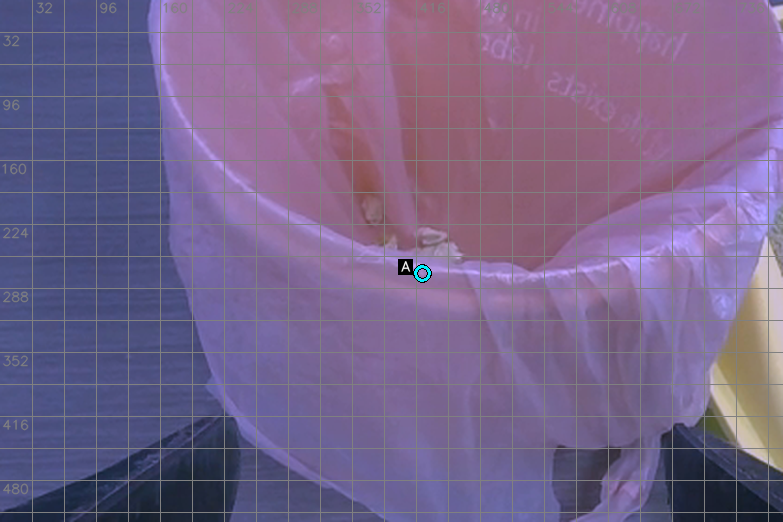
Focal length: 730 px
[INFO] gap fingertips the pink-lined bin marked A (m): 0.087
